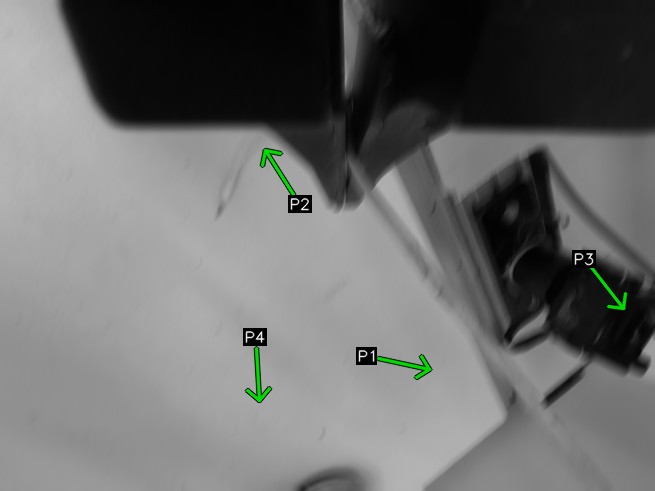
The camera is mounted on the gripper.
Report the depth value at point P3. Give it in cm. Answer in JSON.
{"estimate_cm": 32.9}
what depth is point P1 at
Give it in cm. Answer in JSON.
{"estimate_cm": 48.0}
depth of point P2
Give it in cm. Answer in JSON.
{"estimate_cm": 29.5}
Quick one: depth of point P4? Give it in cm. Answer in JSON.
{"estimate_cm": 39.2}
